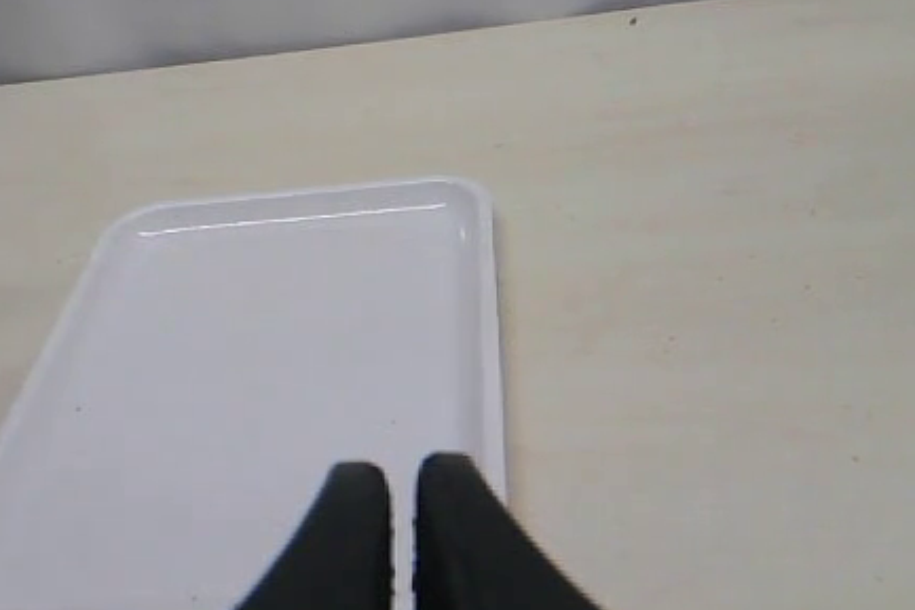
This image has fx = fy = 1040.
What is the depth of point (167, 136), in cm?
63.7
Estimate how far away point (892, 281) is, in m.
0.432
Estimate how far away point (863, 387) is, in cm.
38.5
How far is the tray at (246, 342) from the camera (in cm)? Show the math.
Physical size ~ 19.6 cm
Edges: (2, 427), (499, 395)
Apparent size = sqrt((499 - 2)**2 + (427 - 395)**2) = 498 px
Depth = focal length * physical size / apparent size = 1040 * 19.6 / 498 = 40.9 cm
